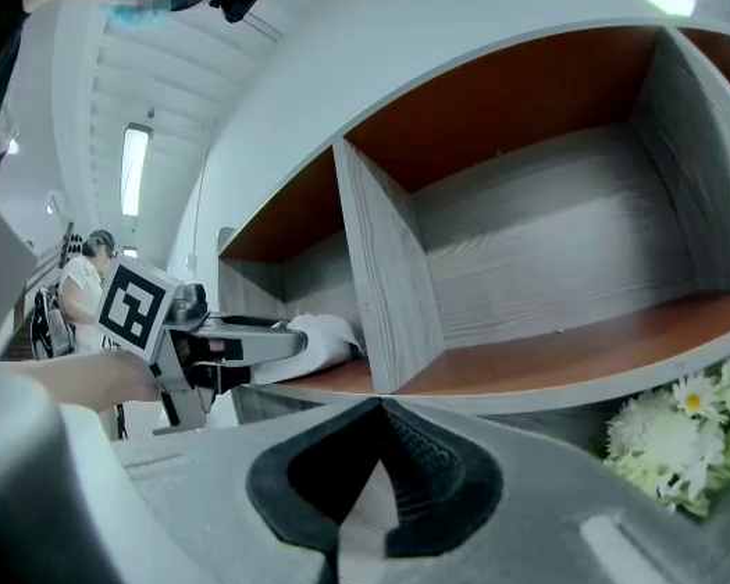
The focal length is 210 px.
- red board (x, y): (334,380)
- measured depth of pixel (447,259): 8.9 inches
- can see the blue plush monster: nope
